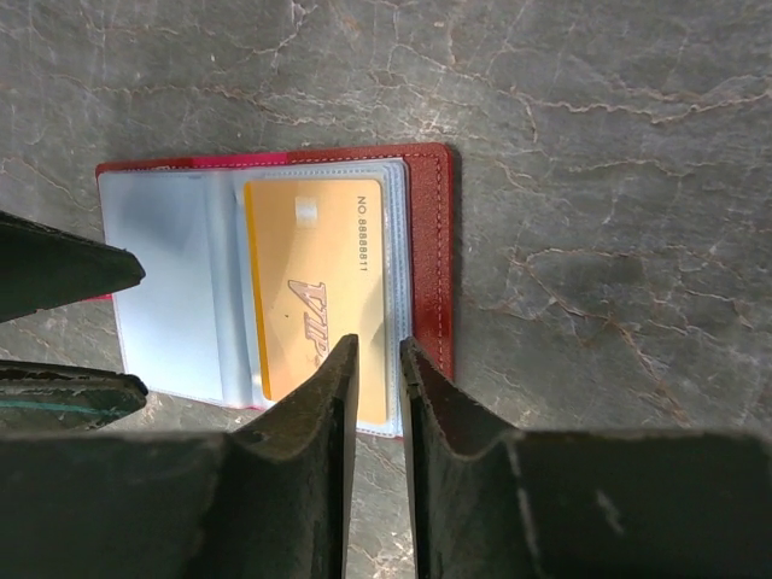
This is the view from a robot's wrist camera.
Q: teleop check: sideways distance from claw to the red cover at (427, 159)? (Unit: mm) Format: JSON Use signs: + is right.
A: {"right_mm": 16}
Q: Does the ray from the fingers go within 50 mm of the orange credit card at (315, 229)? Format: JSON
A: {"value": true}
Q: how far forward must the claw go to be level with the red cover
(Unit: mm) Format: JSON
A: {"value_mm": 43}
